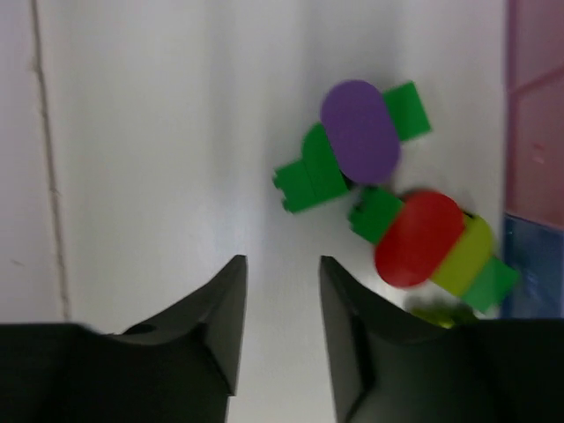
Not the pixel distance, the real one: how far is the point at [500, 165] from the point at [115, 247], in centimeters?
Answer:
29 centimeters
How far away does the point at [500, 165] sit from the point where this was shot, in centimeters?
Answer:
22 centimeters
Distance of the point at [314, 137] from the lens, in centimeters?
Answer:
21 centimeters
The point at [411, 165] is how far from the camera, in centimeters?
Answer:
23 centimeters
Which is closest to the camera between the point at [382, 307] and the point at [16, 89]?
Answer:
The point at [382, 307]
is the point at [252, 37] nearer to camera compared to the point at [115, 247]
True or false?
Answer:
True
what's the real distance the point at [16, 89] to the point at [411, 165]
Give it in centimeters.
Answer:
32 centimeters
